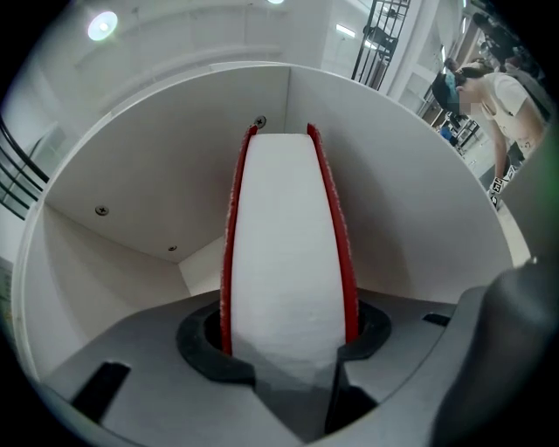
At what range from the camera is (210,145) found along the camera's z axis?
10.9 centimetres

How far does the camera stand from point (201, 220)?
18.2cm

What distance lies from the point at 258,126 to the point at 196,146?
6.7cm

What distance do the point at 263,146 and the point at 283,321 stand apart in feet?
0.358

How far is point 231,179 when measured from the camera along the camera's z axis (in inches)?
6.37

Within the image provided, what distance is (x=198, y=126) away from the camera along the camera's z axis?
0.088 metres

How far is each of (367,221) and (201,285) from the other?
27.6 cm

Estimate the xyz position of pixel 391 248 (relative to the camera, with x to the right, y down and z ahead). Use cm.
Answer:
(10.5, 2.6, 10.2)

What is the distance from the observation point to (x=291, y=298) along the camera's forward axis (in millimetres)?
51

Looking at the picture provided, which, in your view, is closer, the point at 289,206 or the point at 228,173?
the point at 289,206

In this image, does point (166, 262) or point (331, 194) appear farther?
point (166, 262)

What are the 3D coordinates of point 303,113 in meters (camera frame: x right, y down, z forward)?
(0.022, -0.104, 0.106)

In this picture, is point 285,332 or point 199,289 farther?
point 199,289

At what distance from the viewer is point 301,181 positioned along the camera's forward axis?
75 millimetres

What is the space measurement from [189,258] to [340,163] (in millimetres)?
291

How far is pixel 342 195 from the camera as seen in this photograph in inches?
4.96

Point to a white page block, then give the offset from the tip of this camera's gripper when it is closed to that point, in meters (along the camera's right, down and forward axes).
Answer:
(287,254), offset (-0.005, -0.038, -0.052)

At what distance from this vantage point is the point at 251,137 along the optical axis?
9.6 cm
